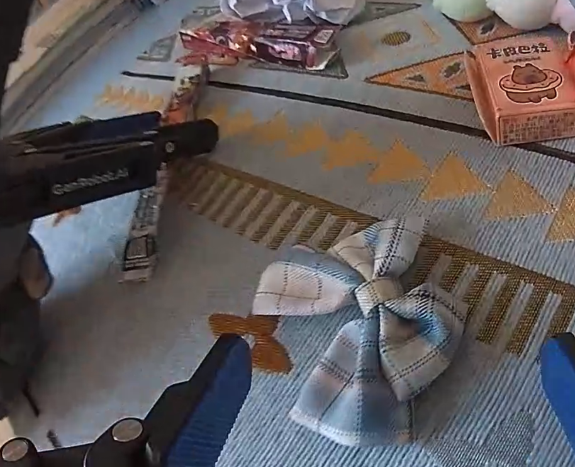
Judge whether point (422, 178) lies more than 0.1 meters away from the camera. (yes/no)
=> yes
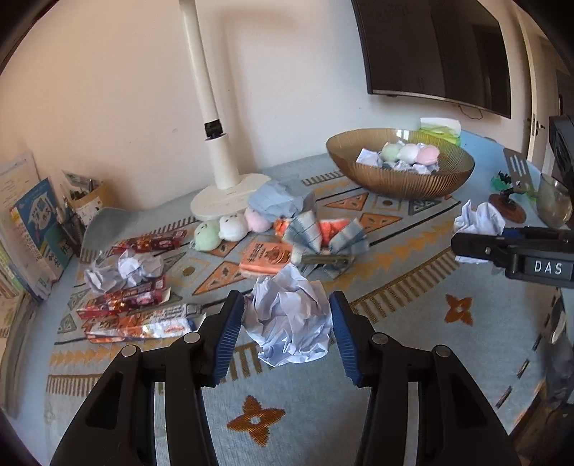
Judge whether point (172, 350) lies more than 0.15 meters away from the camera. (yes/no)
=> no
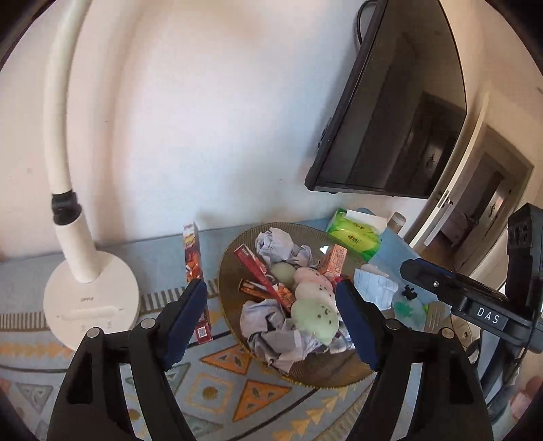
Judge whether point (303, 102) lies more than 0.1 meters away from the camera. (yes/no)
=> yes
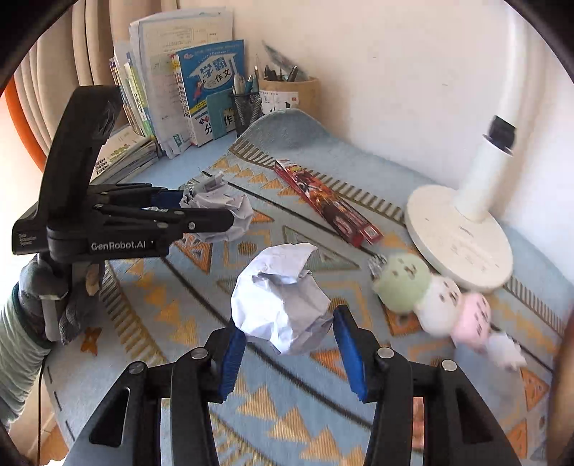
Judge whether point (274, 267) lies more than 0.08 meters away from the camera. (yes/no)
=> yes
